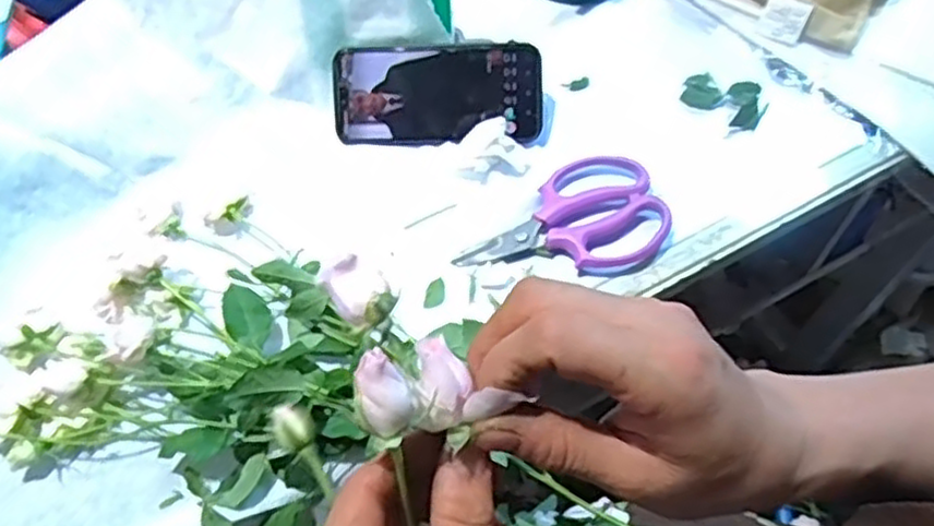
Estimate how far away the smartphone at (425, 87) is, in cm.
60.8
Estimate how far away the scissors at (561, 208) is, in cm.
57.2
